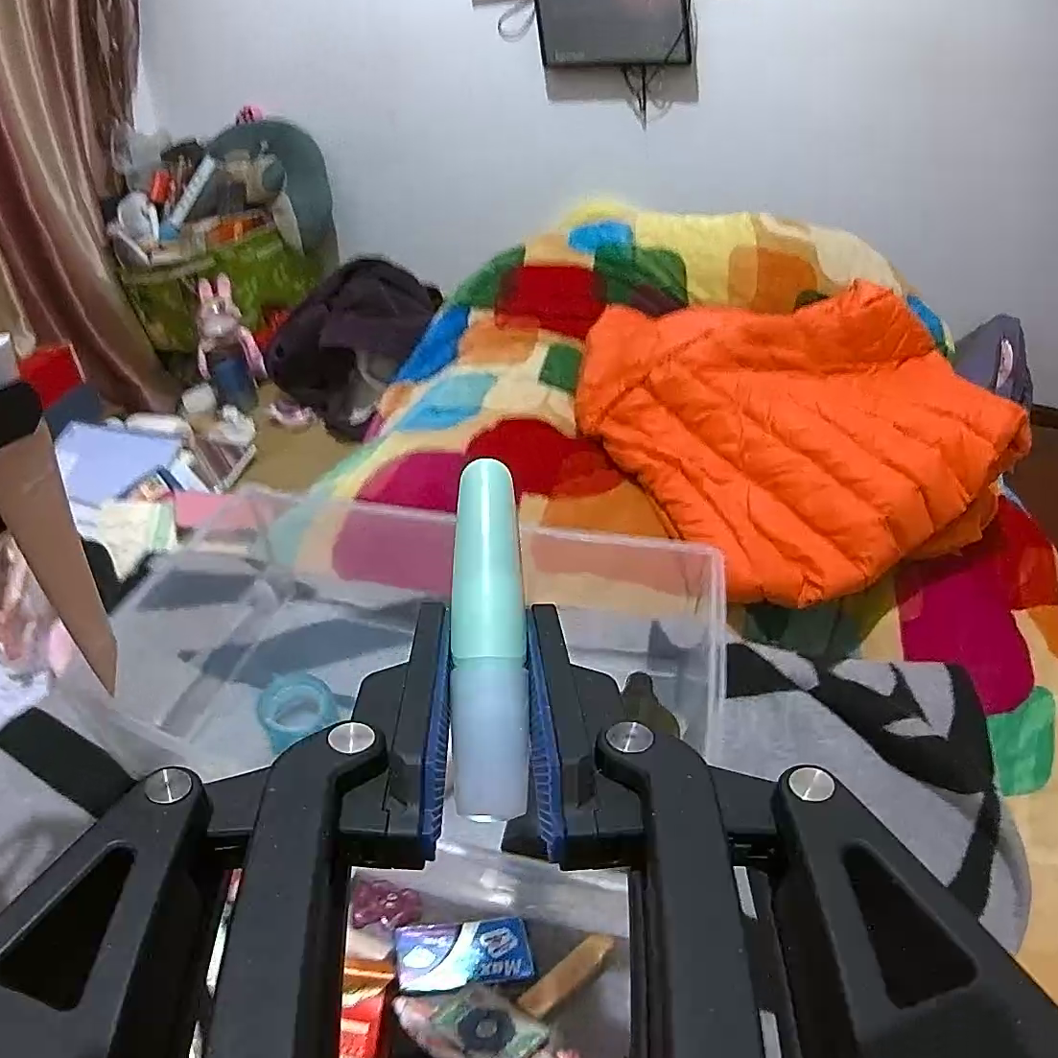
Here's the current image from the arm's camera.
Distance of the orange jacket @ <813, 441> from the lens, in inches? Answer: The range from the camera to the orange jacket @ <813, 441> is 17.6 in.
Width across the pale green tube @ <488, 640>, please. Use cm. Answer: A grasp on the pale green tube @ <488, 640> requires a jaw opening of about 1.4 cm.
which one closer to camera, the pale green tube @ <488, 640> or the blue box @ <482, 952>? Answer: The pale green tube @ <488, 640> and the blue box @ <482, 952> differ in depth, and the closer of them is the pale green tube.
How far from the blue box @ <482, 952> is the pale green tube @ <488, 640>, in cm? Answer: The 3D distance between the pale green tube @ <488, 640> and the blue box @ <482, 952> comes to 15.3 cm.
